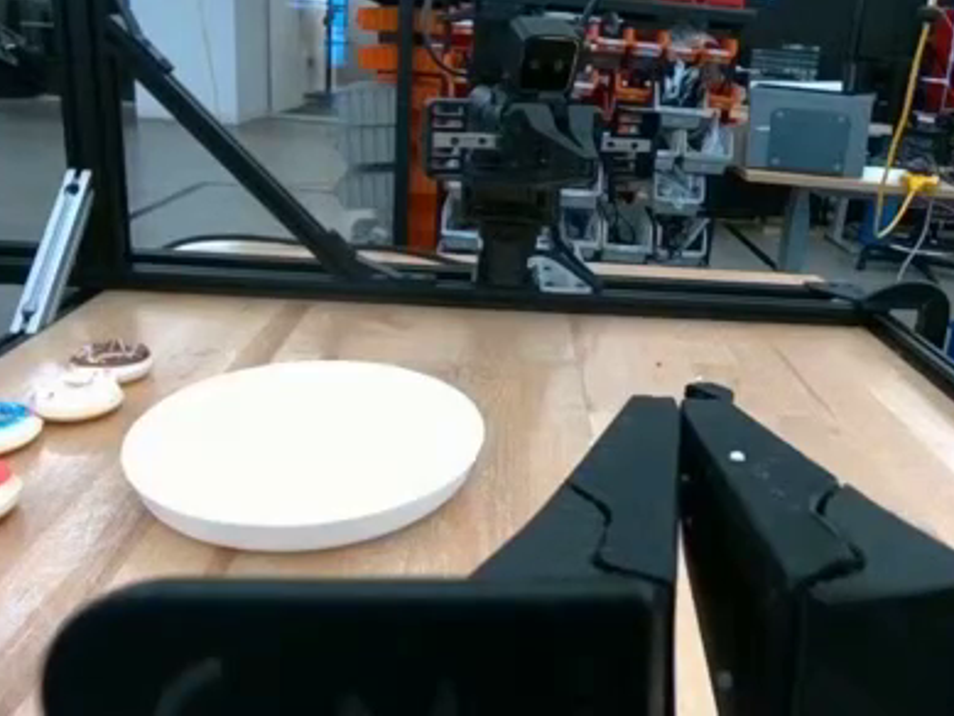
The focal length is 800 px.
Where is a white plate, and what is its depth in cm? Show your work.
Location: (295, 457)
Endpoints: (123, 456), (477, 456)
Span in pixels = 477 − 123 = 354 px
Physical span ≈ 18.0 cm
Distance = focal length × physical span / span in pixels = 800 × 18.0 / 354 = 40.7 cm
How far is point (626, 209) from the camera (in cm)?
233.4
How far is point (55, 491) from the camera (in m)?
0.41
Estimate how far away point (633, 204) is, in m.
2.32
